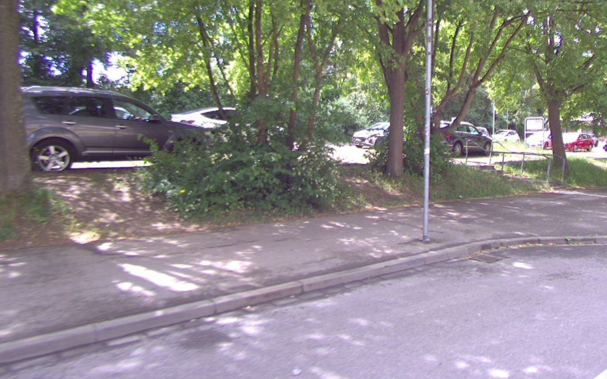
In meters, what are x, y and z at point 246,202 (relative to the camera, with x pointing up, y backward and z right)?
(-0.21, -8.94, -1.02)

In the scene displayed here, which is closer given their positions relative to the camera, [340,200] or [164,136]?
[340,200]

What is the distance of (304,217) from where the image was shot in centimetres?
846

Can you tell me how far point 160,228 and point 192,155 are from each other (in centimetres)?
163

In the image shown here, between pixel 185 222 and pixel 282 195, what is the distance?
6.74ft

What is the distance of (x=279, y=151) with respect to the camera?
349 inches

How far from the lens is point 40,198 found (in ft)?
24.6

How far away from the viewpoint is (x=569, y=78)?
13753 mm

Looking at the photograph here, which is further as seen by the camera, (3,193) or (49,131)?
(49,131)

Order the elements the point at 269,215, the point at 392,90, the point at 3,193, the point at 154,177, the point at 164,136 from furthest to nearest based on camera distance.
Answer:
the point at 392,90 > the point at 164,136 > the point at 154,177 > the point at 269,215 > the point at 3,193

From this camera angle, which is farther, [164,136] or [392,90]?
[392,90]

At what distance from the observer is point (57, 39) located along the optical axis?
2601 cm

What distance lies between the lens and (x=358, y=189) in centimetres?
1095

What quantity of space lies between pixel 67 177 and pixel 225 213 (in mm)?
3062

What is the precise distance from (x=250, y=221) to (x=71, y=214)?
102 inches

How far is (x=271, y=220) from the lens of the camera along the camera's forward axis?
8287 millimetres

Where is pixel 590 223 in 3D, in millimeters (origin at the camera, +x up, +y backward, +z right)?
(-619, -8331, 5296)

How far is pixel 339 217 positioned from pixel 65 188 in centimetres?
459

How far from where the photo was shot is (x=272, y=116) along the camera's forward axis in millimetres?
8163

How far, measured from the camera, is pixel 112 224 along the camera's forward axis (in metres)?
7.39

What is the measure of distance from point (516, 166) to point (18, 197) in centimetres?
1555

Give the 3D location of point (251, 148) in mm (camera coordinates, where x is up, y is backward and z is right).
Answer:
(753, -9095, -956)

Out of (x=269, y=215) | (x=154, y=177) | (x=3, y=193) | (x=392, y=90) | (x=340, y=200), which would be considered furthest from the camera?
(x=392, y=90)
